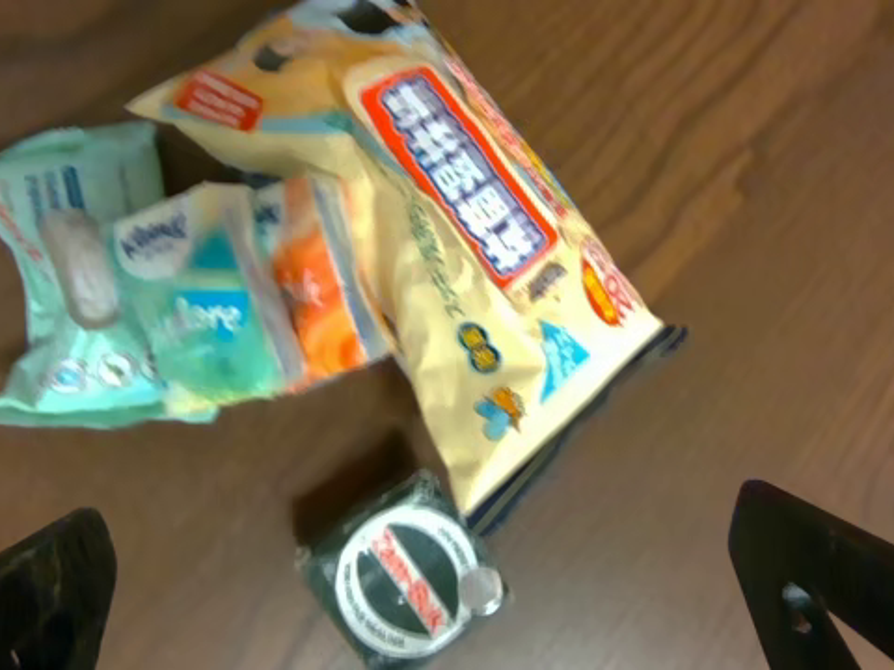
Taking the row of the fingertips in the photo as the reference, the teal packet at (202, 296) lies above it.
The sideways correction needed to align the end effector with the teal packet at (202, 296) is 0.070 metres to the left.
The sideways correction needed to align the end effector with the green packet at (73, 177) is 0.127 metres to the left.
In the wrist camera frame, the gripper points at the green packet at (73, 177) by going up.
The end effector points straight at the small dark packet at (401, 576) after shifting 0.003 metres to the left and 0.115 metres down.
